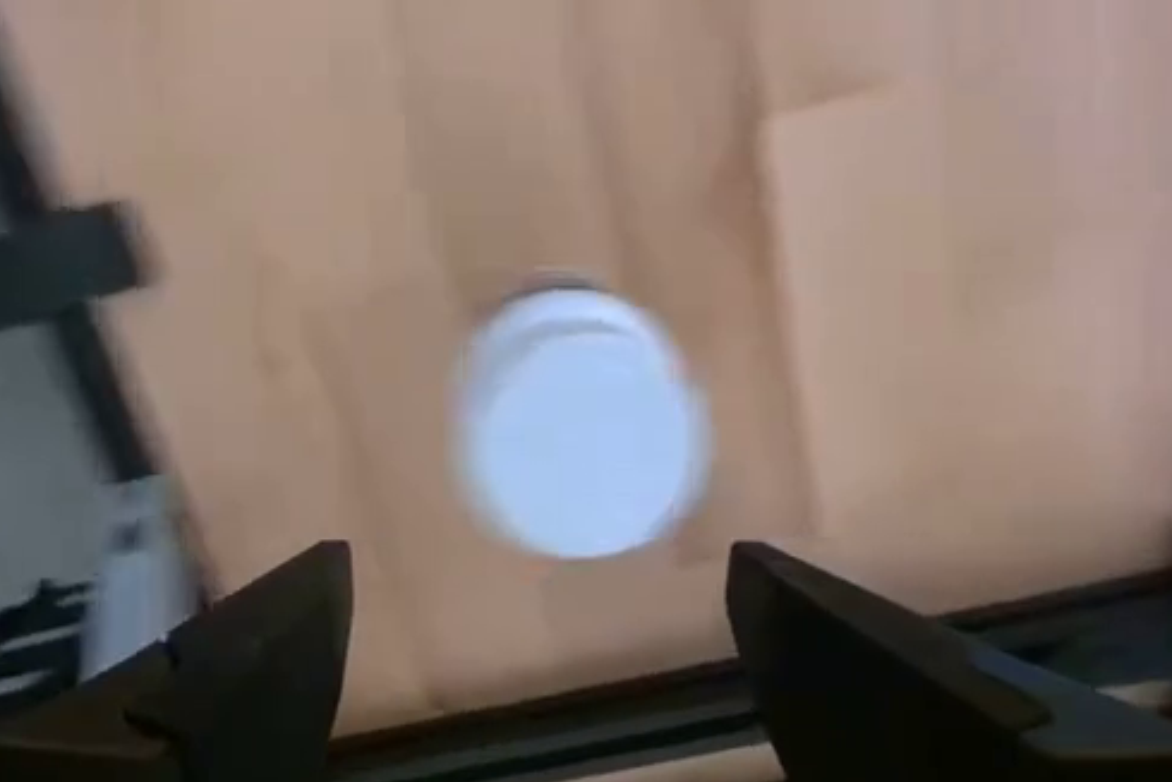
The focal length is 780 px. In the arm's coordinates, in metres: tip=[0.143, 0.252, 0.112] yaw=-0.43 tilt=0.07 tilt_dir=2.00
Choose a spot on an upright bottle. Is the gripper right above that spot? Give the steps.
Upright bottle: at (581, 432)
Where the gripper would land: (544, 483)
Gap right in the picture ≈ 0.007 m
Gap up in the picture ≈ 0.009 m
Picture right, in the arm's axes = (cos(yaw), sin(yaw)) = (cos(-0.43), sin(-0.43)) = (0.909, -0.417)
Picture up, in the arm's axes = (-sin(yaw), cos(yaw)) = (0.417, 0.909)
Move = gap right × picture right + gap up × picture up = 0.007 × (0.909, -0.417) + 0.009 × (0.417, 0.909) = (0.010, 0.005) m
New position = tip + move = (0.143, 0.252) + (0.010, 0.005) = (0.153, 0.257) m
Distance to move = √(0.010² + 0.005²) = 0.011 m
Lined up (within 0.02 m)? 0.011 < 0.02, so yes
